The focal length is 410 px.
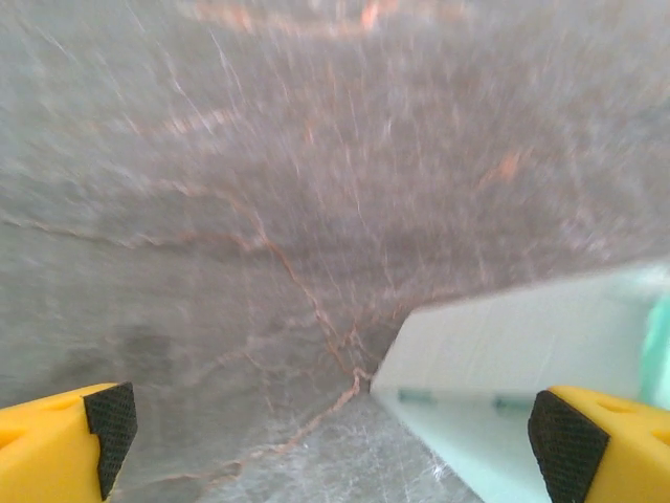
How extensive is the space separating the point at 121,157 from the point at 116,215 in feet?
0.071

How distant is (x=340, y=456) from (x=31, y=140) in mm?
154

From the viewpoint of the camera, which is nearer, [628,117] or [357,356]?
[357,356]

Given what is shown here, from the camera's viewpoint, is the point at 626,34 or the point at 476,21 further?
the point at 626,34

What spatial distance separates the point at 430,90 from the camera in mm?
223

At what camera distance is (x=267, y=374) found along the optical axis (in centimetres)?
15.0

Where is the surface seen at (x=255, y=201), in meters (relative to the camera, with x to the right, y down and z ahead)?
(-0.029, -0.020, 0.164)

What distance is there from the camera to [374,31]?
215 millimetres

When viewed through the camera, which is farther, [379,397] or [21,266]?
[379,397]

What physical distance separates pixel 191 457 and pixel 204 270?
0.062 meters

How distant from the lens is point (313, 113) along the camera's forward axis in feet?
0.609

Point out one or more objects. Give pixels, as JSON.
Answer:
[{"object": "paper box", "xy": [523, 347]}]

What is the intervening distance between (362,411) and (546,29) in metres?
0.292

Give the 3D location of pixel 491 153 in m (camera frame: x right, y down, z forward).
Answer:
(0.092, -0.056, 0.232)

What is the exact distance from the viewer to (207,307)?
14.6 cm

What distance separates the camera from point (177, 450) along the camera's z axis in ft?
0.432

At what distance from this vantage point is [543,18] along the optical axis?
29.2 cm

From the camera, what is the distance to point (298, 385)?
6.05 inches
